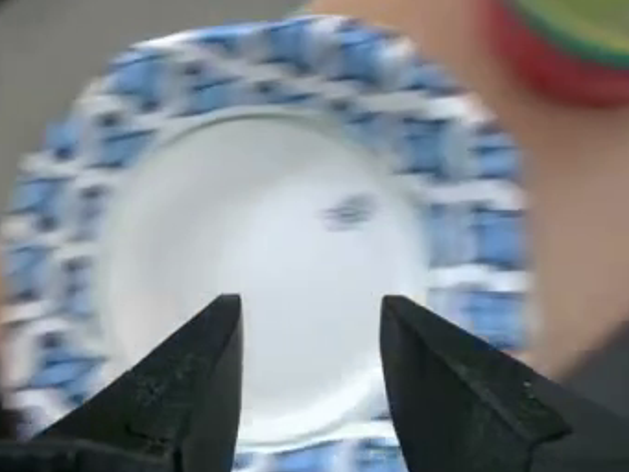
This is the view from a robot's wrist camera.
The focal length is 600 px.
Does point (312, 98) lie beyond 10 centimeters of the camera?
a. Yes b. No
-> a.
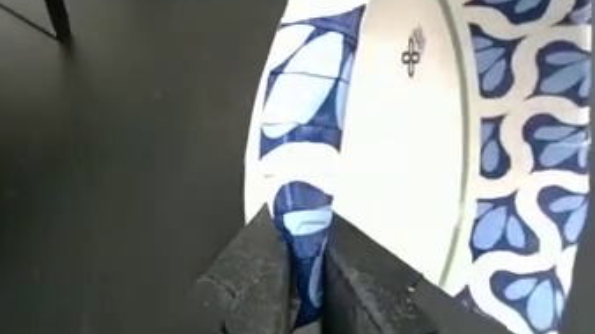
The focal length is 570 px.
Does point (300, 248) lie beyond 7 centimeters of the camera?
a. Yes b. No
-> a.
